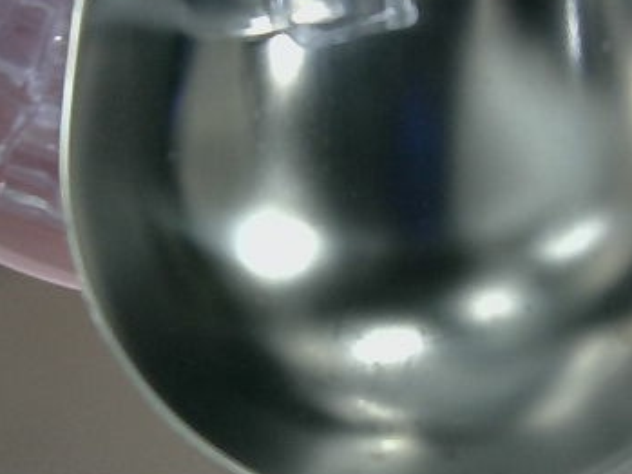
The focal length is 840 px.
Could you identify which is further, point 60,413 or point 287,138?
point 60,413

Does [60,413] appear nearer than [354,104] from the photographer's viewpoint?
No

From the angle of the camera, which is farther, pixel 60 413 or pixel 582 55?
pixel 60 413

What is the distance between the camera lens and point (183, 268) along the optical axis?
0.477 ft

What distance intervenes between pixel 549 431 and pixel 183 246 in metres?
0.069

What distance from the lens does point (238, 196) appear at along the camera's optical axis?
0.150 metres

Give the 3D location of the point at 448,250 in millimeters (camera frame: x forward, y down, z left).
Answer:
(149, 2, -24)

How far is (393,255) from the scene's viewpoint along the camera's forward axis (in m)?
0.149

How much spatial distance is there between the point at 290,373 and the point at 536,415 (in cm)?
4.1

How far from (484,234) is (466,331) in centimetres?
1.8

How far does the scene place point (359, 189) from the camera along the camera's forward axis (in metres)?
0.151

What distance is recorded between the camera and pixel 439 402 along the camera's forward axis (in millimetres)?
136

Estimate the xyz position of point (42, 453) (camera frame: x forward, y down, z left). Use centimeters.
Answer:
(28.3, 7.3, 9.2)

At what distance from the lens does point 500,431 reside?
13.2 cm

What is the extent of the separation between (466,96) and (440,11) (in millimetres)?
16

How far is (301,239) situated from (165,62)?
0.040 m

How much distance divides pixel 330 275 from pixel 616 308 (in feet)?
0.166

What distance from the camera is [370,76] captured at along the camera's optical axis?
15.1 centimetres

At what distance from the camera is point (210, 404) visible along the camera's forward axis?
0.435ft

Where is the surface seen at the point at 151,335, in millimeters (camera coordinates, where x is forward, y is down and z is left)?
(137, 16, 27)

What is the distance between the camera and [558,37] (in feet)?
0.500
